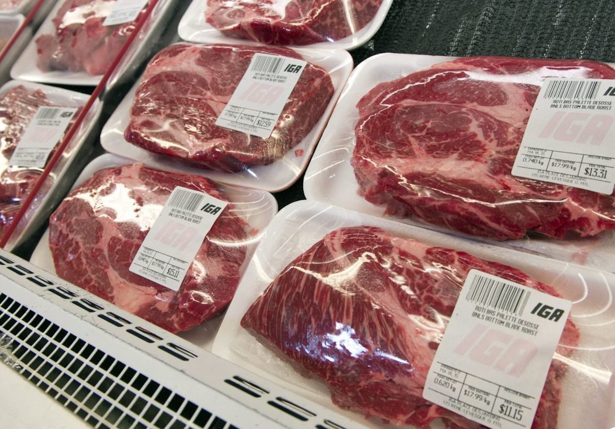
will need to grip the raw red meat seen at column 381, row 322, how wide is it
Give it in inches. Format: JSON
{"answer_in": 4.4}
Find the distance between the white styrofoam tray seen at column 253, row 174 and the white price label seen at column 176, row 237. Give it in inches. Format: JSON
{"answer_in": 3.3}
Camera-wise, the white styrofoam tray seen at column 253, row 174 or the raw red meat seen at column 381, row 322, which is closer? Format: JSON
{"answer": "raw red meat"}
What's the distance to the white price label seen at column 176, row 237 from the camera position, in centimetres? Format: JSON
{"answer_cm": 53.6}
